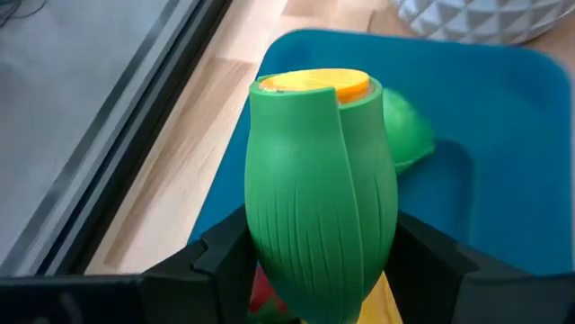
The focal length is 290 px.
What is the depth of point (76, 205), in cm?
19.6
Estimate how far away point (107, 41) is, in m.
1.668
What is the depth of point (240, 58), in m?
0.241
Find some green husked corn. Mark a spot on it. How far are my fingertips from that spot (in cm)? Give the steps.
Where the fingertips would meet: at (317, 215), depth ≈ 11.0 cm
Green husked corn: at (320, 188), depth ≈ 6.7 cm
Forward = object depth − fingertip depth = 6.7 − 11.0 = -4.3 cm
Right of the fingertips ≈ -0.3 cm
Down from the fingertips ≈ -1.4 cm
Total distance = √(forward² + right² + down²) = √((-4.3)² + (-0.3)² + (-1.4)²) = 4.5 cm
